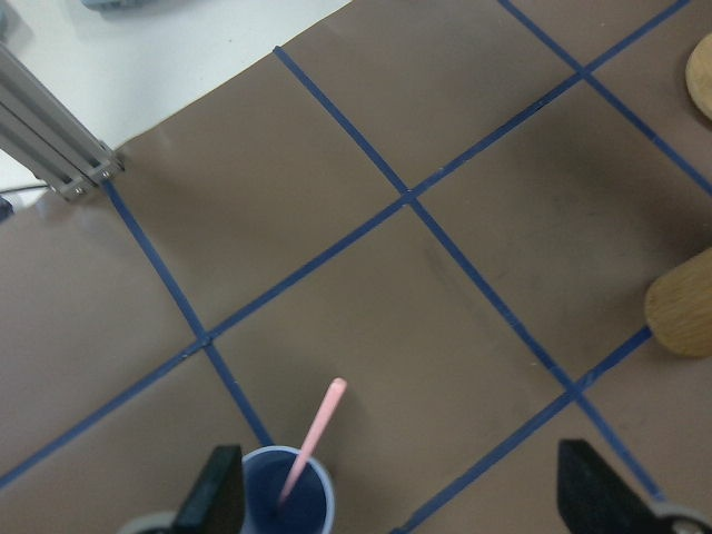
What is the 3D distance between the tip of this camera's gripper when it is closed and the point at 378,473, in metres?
0.31

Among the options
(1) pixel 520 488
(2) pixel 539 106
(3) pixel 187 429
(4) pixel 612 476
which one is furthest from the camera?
(2) pixel 539 106

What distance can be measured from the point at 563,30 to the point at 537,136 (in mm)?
138

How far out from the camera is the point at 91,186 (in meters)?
0.53

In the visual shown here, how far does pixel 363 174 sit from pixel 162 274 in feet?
0.73

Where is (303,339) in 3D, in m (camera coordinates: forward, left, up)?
(0.481, 0.051, -0.068)

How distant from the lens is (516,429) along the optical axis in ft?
1.47

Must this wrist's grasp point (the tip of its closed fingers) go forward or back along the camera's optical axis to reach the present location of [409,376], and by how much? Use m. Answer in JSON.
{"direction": "forward", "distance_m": 0.306}

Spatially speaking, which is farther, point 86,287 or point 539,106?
point 539,106

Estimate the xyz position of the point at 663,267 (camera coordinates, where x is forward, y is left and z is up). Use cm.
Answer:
(48.3, -28.6, 0.0)

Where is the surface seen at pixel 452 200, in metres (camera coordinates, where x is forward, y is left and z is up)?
(0.515, -0.093, 0.066)

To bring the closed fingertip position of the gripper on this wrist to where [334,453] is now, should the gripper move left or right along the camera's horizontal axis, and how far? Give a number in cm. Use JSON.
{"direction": "left", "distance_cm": 3.3}

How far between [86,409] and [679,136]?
63.4 centimetres

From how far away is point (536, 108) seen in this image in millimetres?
541

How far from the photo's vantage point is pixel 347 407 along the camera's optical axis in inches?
18.16

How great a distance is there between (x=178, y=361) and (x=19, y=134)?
23.8 cm

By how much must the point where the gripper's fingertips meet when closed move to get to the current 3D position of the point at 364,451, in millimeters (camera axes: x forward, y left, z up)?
(290, 7, -102)

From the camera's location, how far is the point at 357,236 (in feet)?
1.67

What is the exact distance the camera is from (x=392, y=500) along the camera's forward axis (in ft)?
1.44

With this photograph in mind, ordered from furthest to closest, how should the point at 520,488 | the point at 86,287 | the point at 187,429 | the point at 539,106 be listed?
1. the point at 539,106
2. the point at 86,287
3. the point at 187,429
4. the point at 520,488

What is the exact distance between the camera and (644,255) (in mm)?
488

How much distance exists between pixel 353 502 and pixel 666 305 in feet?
1.03

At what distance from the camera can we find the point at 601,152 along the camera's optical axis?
0.52m

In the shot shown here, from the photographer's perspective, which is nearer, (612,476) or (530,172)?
(612,476)

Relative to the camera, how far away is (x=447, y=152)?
531 millimetres

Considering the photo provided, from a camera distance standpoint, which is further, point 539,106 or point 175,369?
point 539,106

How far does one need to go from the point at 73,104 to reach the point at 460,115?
487 millimetres
